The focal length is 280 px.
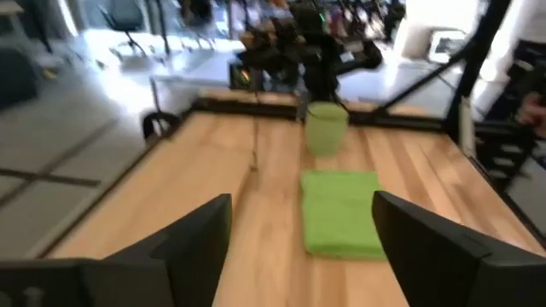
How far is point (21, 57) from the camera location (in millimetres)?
2606

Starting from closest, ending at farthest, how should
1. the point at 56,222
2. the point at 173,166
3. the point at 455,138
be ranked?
the point at 173,166
the point at 455,138
the point at 56,222

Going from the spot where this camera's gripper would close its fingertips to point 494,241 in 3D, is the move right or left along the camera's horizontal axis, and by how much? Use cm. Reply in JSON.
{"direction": "right", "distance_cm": 4.2}

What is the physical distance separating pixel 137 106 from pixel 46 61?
1.70 metres

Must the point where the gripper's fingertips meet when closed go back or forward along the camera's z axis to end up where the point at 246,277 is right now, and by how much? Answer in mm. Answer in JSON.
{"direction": "forward", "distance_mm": 272}

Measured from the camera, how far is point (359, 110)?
842 mm

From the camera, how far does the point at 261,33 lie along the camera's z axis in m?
0.65

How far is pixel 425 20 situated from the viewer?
4363 mm

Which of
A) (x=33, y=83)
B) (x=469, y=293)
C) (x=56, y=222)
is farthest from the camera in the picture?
(x=33, y=83)

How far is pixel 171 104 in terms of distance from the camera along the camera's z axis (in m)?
2.85

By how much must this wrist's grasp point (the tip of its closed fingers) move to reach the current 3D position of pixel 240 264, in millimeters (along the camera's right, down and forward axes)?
(-62, 138, 289)

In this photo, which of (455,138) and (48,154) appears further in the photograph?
(48,154)

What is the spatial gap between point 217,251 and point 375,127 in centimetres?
77.8

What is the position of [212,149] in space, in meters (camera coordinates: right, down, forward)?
(-0.130, -0.013, 0.569)

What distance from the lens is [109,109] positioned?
2682 mm

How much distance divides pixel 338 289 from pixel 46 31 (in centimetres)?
486.8

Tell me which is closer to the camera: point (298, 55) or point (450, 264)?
point (450, 264)

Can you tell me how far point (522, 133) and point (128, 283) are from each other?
97.1 centimetres

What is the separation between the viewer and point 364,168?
0.62 metres

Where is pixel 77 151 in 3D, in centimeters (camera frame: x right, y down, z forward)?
(-149.0, -3.6, 205.2)

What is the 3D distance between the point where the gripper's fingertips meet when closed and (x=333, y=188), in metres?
0.43

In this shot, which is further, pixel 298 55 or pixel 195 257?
pixel 298 55

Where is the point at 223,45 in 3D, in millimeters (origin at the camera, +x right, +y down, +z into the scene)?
(-834, -1748, 4352)

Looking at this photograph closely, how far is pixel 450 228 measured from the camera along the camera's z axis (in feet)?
0.24

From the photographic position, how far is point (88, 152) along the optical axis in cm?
205.7

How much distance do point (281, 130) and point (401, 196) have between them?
35.1cm

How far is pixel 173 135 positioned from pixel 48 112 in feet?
8.74
